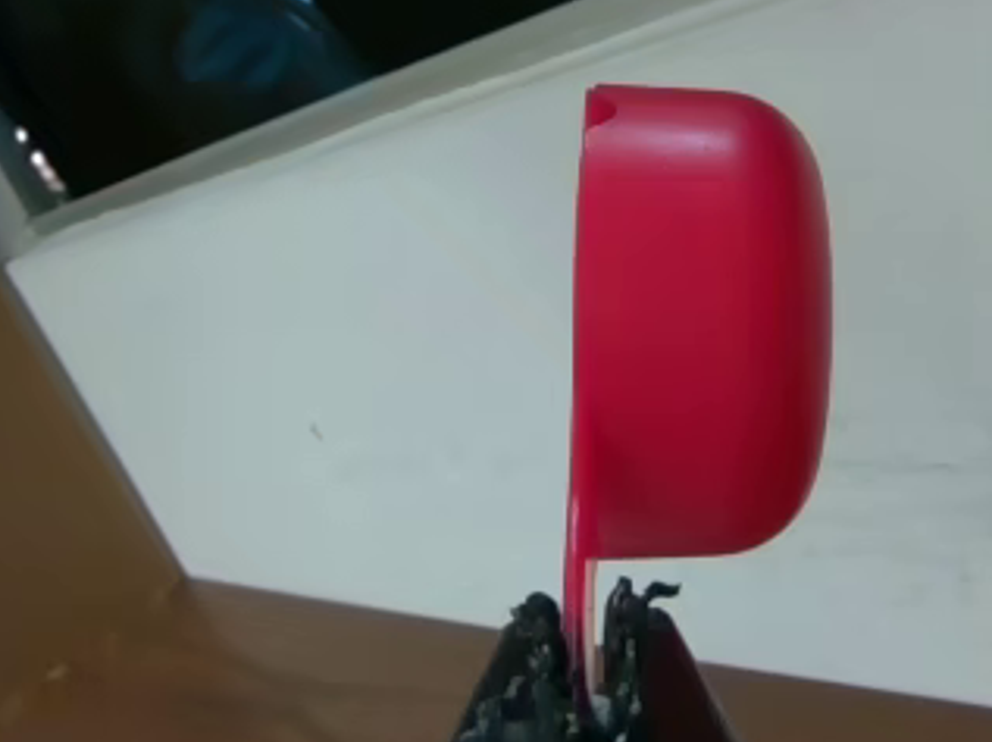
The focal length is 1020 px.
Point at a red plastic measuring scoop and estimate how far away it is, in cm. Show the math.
Pixel: (702, 255)
Endpoints: (574, 376), (828, 385)
Span in pixels = sqrt((828 - 574)^2 + (385 - 376)^2) = 254 px
Real span ≈ 2.5 cm
Depth = focal length * real span / span in pixels = 1020 * 2.5 / 254 = 10.0 cm
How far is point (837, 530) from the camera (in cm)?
50.0
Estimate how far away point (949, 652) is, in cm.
49.5
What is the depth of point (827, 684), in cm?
55.4
